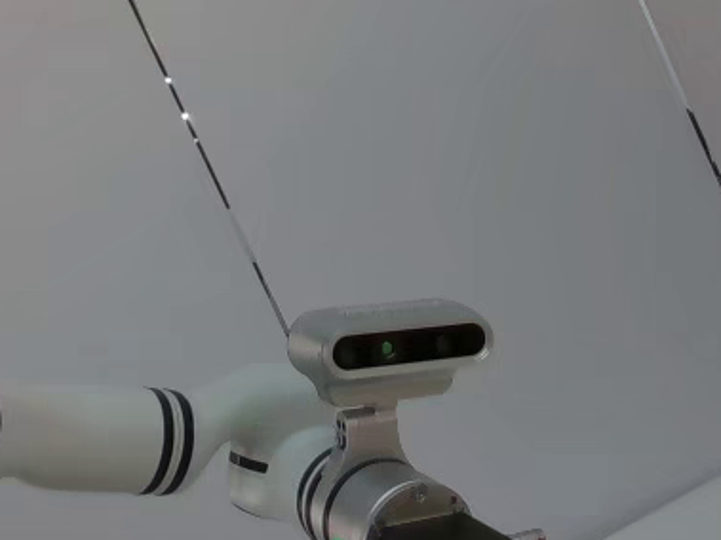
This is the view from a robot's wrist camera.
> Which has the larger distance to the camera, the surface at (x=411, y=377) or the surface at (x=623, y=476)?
the surface at (x=623, y=476)
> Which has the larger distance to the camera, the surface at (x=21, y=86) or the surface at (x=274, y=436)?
the surface at (x=21, y=86)
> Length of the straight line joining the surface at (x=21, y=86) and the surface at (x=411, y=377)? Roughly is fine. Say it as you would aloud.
five hundred seventeen millimetres
